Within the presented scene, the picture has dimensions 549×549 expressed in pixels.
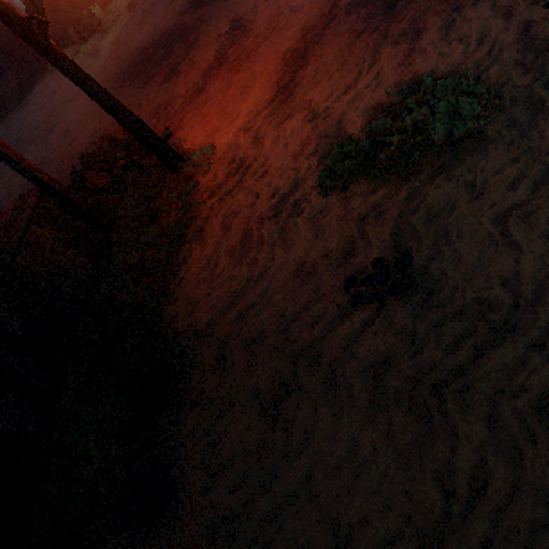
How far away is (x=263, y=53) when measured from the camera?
873 cm

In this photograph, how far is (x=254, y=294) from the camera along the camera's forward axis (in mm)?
5598

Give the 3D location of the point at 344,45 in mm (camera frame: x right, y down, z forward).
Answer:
(930, -2818, 7267)

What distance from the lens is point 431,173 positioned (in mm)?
4906

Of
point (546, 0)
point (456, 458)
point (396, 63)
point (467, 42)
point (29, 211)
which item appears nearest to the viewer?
point (456, 458)

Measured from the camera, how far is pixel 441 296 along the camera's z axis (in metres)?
4.07

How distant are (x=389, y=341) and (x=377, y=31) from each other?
4.43 m

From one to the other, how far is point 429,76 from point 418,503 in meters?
4.04

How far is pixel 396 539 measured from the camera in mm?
3294

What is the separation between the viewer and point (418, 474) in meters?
3.44

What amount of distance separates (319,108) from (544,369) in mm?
4447

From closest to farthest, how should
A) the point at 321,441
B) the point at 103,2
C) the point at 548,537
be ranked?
1. the point at 548,537
2. the point at 321,441
3. the point at 103,2

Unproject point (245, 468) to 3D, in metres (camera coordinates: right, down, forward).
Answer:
(-0.18, 1.47, 4.40)

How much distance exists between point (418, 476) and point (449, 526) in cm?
38

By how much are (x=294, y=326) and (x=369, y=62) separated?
136 inches

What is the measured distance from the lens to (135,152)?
28.5 ft

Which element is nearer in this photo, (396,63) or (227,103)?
(396,63)

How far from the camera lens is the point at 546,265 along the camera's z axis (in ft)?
11.9

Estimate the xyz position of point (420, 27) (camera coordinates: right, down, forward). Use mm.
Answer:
(1665, -2746, 6383)

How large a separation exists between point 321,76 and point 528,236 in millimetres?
4181

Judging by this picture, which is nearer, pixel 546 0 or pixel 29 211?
pixel 546 0

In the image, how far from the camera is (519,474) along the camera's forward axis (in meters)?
3.01

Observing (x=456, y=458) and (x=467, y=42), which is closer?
(x=456, y=458)
